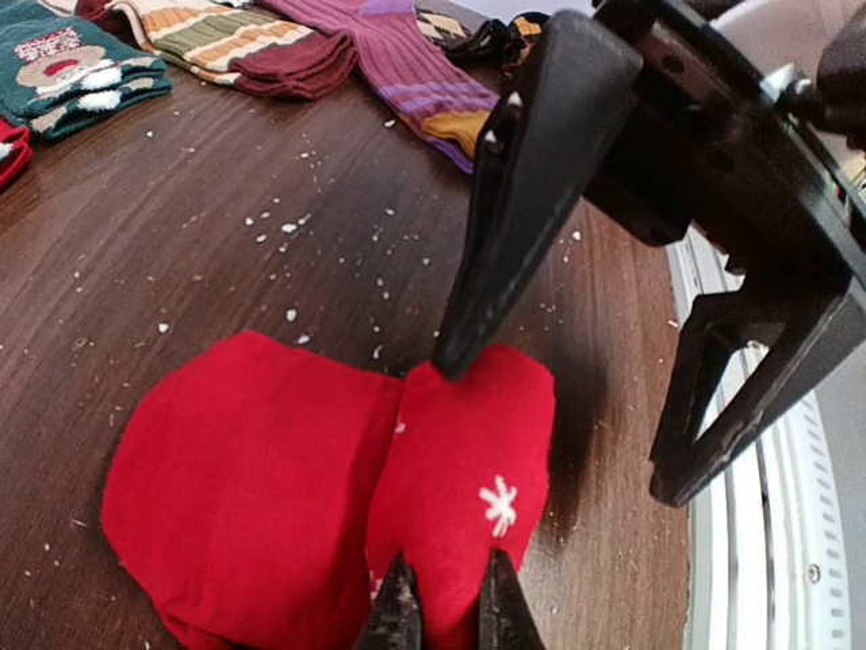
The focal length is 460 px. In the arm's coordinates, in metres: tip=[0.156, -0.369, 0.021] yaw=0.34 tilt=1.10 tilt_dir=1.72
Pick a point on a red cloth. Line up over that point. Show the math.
Red cloth: pixel (464, 434)
Going straight down, the gripper lands at: (449, 571)
Gap right in the image ≈ -0.003 m
Gap up in the image ≈ 0.028 m
Image right, in the arm's axes = (cos(yaw), sin(yaw)) = (cos(0.34), sin(0.34)) = (0.943, 0.333)
Image up, in the arm's axes = (-sin(yaw), cos(yaw)) = (-0.333, 0.943)
Move = gap right × image right + gap up × image up = -0.003 × (0.943, 0.333) + 0.028 × (-0.333, 0.943) = (-0.012, 0.025) m
Target = tip + move = (0.156, -0.369) + (-0.012, 0.025) = (0.144, -0.344) m
Length of the move = √((-0.012)² + 0.025²) = 0.028 m
Lined up already (within 0.02 m)? 0.028 ≥ 0.02, so no
